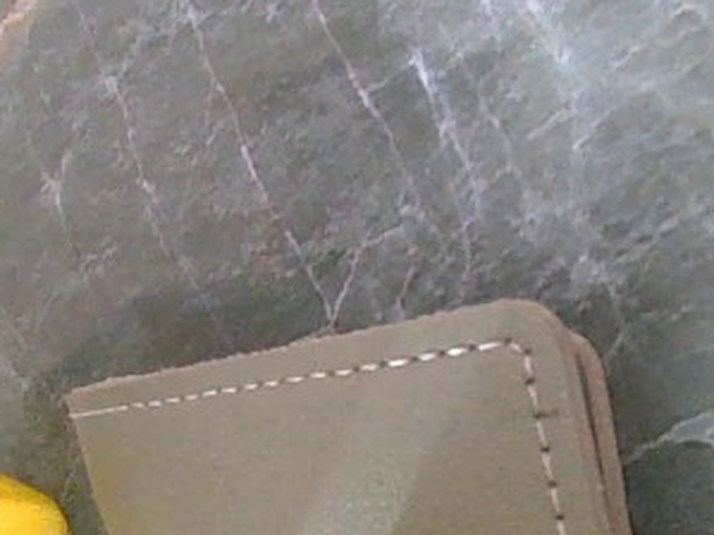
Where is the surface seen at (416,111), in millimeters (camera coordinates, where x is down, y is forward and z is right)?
(-16, 99, 6)

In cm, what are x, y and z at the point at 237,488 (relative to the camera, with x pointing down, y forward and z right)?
(2.4, 10.0, -1.3)

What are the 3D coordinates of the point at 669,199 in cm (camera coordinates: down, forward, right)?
(-0.6, 8.4, 2.8)

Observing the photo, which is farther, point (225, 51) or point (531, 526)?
point (225, 51)

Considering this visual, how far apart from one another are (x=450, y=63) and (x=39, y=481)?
0.343 feet

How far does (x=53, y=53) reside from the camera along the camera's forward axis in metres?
0.136

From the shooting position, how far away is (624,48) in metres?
0.085

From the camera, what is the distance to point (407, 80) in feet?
0.325

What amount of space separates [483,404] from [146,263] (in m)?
0.065

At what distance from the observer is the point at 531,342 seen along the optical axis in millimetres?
78

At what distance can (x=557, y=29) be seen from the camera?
0.088 meters

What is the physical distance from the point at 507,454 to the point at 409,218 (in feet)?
0.102

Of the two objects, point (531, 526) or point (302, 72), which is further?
point (302, 72)

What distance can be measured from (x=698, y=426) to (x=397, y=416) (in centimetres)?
2.7

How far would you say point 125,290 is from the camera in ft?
0.438

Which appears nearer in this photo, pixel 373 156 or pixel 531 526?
pixel 531 526

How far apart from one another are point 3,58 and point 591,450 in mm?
109

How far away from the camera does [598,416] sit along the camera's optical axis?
82mm

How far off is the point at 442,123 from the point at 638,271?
0.082 ft

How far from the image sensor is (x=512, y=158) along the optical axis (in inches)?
3.65

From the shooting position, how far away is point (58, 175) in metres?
0.139
